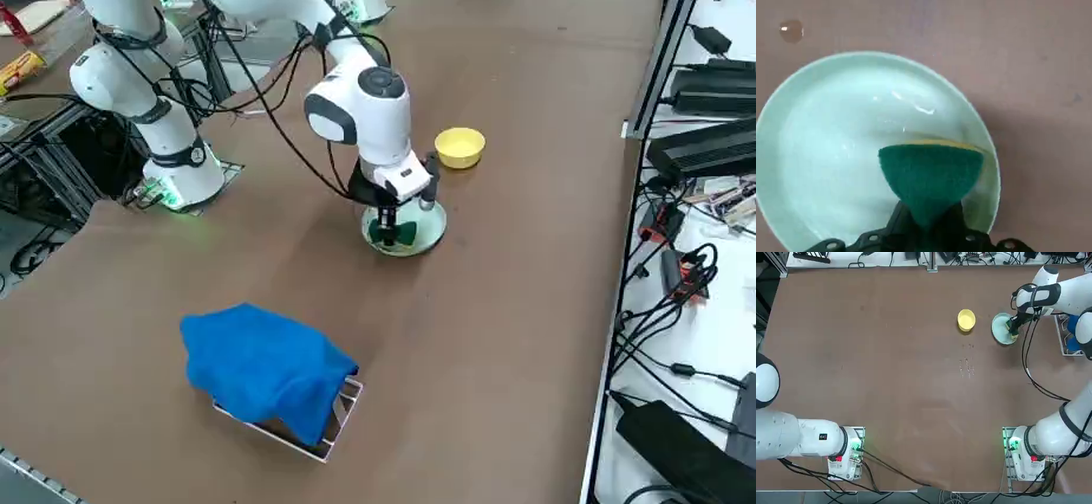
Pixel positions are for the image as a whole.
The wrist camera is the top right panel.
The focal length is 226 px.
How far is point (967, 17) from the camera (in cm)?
15.2
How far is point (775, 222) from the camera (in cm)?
17.7
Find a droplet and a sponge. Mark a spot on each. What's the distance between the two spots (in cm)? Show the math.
Droplet: at (791, 29), depth ~ 16.4 cm
Sponge: at (930, 171), depth ~ 12.7 cm
Offset across the image ~ 14.4 cm
Depth offset = 16.4 - 12.7 = 3.7 cm
Total distance = sqrt(offset across the image**2 + depth offset**2) = sqrt(14.4**2 + 3.7**2) = 14.9 cm
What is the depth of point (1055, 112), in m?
0.160
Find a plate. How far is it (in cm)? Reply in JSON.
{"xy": [843, 134], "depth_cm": 17.3}
